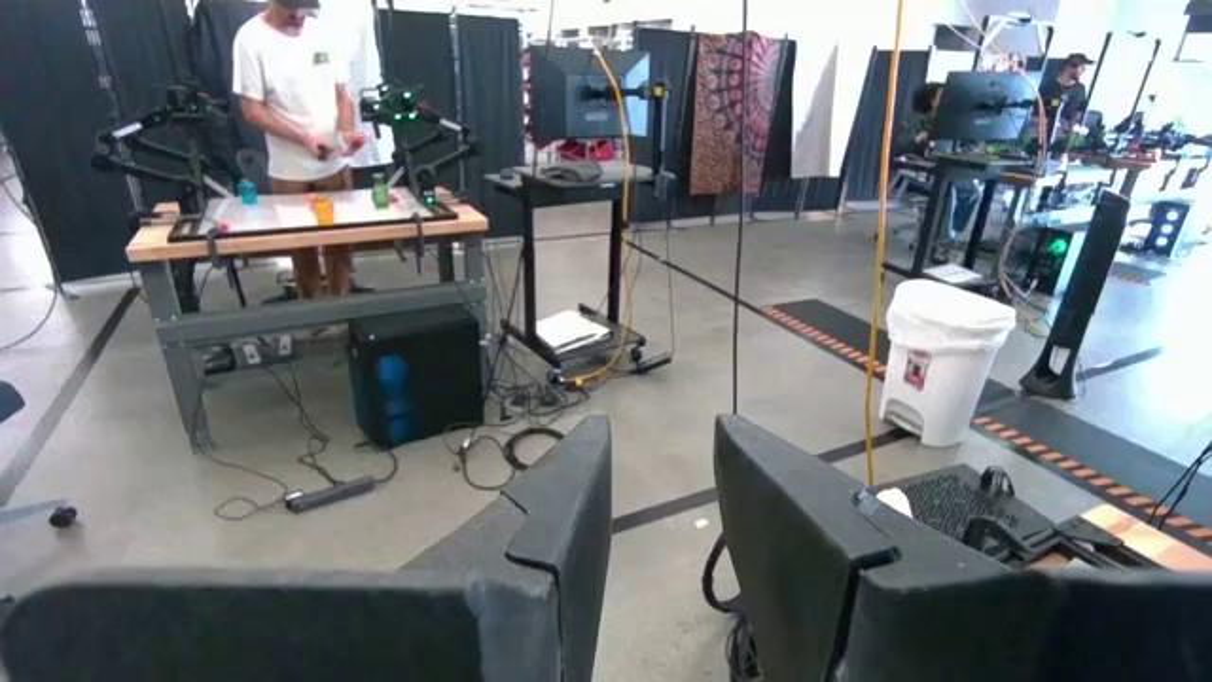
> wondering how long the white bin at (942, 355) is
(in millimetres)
625 mm
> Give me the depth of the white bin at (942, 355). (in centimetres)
239.4 cm
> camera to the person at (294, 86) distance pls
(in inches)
96.7 in
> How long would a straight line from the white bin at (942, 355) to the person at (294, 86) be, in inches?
110.2 in
